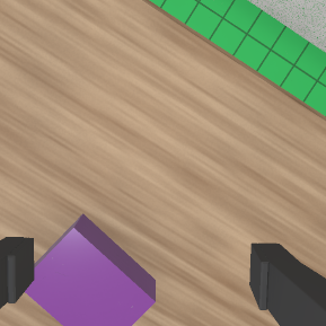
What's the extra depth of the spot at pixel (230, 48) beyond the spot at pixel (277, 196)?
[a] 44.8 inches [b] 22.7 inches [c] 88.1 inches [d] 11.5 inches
b
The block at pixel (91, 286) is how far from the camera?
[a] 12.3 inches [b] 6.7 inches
b
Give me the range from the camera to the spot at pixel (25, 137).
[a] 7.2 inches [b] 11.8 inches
a
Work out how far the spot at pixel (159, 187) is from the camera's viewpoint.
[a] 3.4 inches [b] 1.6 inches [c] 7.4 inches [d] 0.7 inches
c
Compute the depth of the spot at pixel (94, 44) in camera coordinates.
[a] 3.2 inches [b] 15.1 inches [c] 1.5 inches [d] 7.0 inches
d
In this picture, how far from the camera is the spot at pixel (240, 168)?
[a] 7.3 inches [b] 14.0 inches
a
